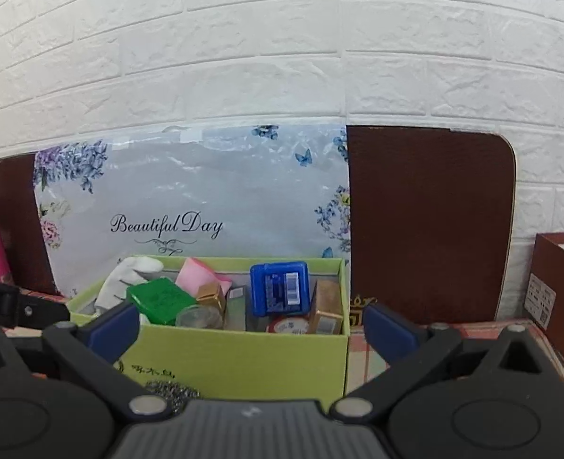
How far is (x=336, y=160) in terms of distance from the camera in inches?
15.24

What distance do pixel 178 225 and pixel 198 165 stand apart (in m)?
0.085

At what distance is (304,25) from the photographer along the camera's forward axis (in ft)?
1.218

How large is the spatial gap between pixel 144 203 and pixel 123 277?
10.9 centimetres

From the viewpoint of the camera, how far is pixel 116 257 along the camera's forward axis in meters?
0.473

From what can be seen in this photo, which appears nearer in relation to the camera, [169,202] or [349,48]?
[349,48]

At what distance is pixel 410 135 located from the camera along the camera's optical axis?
36.8 centimetres

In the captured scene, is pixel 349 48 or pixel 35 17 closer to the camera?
pixel 349 48

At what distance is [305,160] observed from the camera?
39.3 cm

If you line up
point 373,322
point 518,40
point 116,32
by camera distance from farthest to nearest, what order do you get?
1. point 116,32
2. point 518,40
3. point 373,322

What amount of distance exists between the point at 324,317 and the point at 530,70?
15.76 inches

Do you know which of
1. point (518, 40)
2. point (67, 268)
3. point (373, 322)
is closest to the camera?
point (373, 322)

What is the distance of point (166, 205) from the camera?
0.435 meters

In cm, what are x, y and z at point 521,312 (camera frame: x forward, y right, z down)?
(39.8, 33.8, 11.7)

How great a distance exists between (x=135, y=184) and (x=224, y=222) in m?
0.135

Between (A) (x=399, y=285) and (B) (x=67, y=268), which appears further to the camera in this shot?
(B) (x=67, y=268)

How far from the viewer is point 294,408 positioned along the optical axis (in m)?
0.058

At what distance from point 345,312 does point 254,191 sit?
0.608 feet

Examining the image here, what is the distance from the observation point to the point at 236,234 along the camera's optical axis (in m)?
0.429

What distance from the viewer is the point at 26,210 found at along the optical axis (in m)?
0.490

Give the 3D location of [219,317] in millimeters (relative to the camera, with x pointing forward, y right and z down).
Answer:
(322, -58, 83)

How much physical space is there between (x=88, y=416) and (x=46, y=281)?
615 millimetres

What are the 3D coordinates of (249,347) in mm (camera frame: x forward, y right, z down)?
(271, -25, 95)
